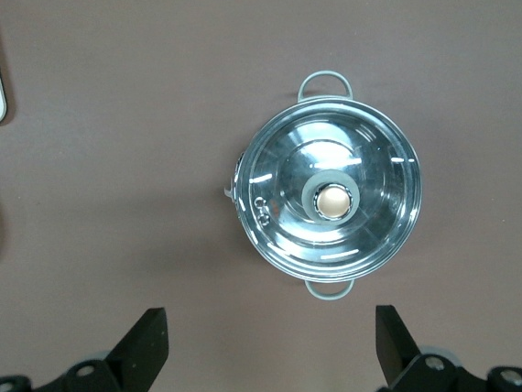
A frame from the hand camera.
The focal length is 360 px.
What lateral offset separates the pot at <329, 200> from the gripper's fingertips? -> Probably 2.1in right.
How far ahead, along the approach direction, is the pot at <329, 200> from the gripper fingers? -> 9.7in or so.
